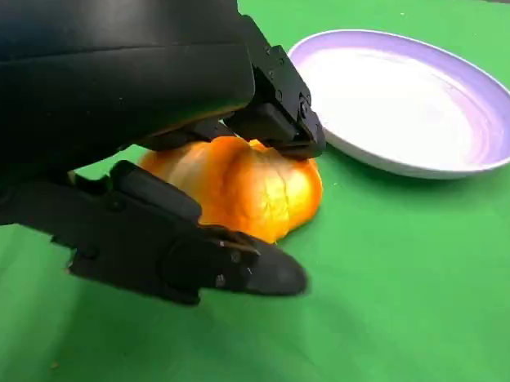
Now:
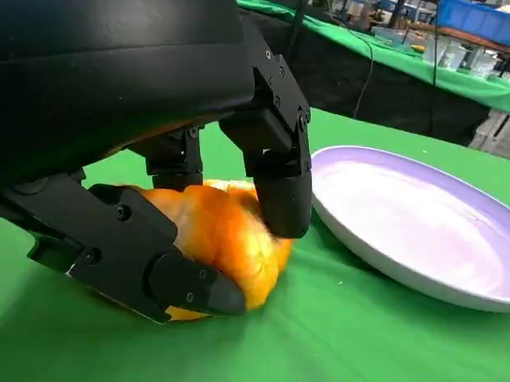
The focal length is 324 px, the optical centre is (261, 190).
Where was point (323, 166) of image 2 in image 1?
[305, 62]
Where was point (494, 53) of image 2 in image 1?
out of view
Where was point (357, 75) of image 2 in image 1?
out of view
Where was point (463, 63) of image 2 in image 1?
out of view
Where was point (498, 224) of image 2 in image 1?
[470, 89]
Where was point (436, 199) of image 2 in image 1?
[415, 72]
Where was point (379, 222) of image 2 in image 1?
[364, 110]
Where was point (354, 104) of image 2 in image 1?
out of view
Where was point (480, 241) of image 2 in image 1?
[453, 109]
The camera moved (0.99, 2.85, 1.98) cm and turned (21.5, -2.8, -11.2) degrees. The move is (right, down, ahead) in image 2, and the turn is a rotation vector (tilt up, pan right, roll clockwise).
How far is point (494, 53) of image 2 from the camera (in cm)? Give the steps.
Same point in image 1: out of view, so can't triangulate
Estimated depth ≈ 92.2 cm
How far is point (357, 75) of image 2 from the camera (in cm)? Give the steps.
Same point in image 1: out of view, so can't triangulate
Estimated depth ≈ 87.6 cm
